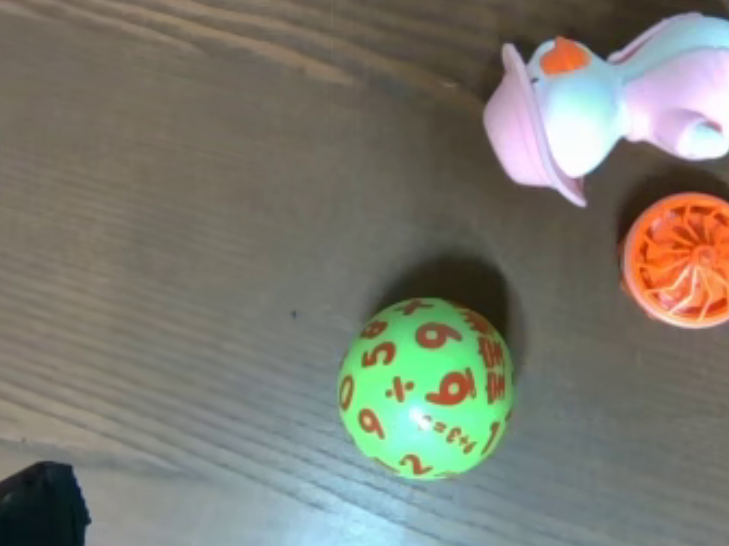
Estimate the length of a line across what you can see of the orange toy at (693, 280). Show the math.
Actual size ≈ 5.1 cm
Opposite edges: (693, 194), (693, 327)
Apparent size = 327 - 194 = 133 px
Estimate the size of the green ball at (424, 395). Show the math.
Actual size ≈ 6.2 cm
Opposite edges: (388, 468), (468, 309)
Apparent size = sqrt((468 - 388)^2 + (468 - 309)^2) = 178 px
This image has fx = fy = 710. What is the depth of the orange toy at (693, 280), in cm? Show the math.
Depth = focal length * actual size / apparent size = 710 * 5.1 / 133 = 27.2 cm
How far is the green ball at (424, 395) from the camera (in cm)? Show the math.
Depth = focal length * actual size / apparent size = 710 * 6.2 / 178 = 24.7 cm
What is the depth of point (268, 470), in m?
0.30
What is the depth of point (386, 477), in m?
0.30
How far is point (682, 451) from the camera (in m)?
0.29
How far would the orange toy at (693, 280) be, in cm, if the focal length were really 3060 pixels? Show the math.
Depth = focal length * actual size / apparent size = 3060 * 5.1 / 133 = 117.3 cm
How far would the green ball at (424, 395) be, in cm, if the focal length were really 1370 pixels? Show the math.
Depth = focal length * actual size / apparent size = 1370 * 6.2 / 178 = 47.7 cm
